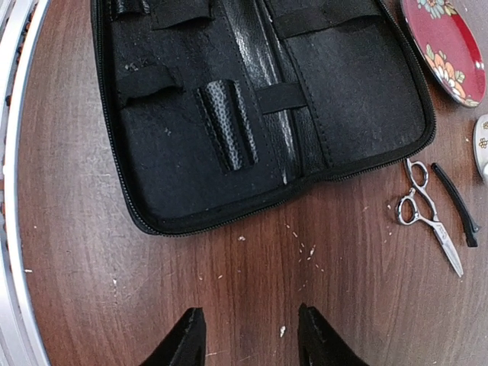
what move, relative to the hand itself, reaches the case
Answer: Looks like 0.007 m left, 0.069 m up and 0.097 m forward.
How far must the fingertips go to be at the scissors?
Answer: Roughly 0.204 m.
